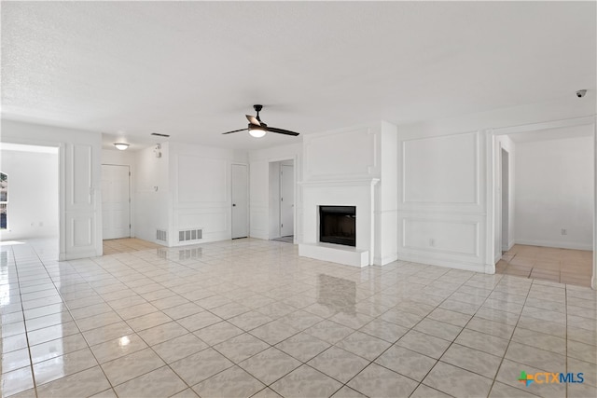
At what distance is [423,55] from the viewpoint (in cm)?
281

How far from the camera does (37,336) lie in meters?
2.64

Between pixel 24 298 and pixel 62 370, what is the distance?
225cm

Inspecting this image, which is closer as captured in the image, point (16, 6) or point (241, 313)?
point (16, 6)

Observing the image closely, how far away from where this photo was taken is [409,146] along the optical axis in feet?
18.2

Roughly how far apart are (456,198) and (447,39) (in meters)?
3.16

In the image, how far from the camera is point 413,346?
8.04ft

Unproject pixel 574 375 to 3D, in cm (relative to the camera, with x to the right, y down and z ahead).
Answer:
(192, 123, 206)

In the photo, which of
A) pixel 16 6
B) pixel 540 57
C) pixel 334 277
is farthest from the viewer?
pixel 334 277

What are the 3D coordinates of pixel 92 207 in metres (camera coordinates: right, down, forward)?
(-4.28, 0.17, 6.16)

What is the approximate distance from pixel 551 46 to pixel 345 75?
1.87 metres

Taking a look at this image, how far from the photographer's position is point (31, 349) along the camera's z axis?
7.98 feet

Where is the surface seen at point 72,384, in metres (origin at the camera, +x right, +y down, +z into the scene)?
(-1.50, 1.23, 1.97)

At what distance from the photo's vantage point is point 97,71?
315 centimetres

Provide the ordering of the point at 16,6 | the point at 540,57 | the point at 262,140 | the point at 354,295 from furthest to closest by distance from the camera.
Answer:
the point at 262,140
the point at 354,295
the point at 540,57
the point at 16,6

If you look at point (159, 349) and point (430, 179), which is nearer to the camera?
point (159, 349)

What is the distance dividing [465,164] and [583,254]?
11.9 feet

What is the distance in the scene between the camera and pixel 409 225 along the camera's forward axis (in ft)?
18.2

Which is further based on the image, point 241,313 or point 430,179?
point 430,179

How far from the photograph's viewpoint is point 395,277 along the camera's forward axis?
449cm

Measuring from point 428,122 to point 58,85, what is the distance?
5.49m

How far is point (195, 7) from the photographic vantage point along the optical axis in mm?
2082

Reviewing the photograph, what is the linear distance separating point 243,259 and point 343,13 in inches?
184
